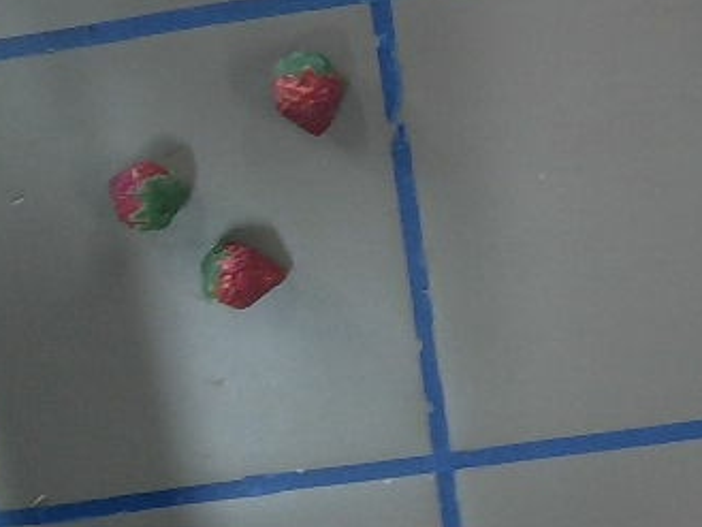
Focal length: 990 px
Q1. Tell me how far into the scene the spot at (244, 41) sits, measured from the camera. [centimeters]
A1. About 46.4 centimeters.

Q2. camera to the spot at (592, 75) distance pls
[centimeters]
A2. About 45.4 centimeters.

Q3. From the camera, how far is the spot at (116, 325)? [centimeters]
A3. About 50.7 centimeters.

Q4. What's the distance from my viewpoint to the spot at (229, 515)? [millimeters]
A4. About 530 millimeters.

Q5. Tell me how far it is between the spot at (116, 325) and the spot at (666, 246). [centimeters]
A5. About 27.4 centimeters.

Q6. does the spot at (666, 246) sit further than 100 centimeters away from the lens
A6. No.

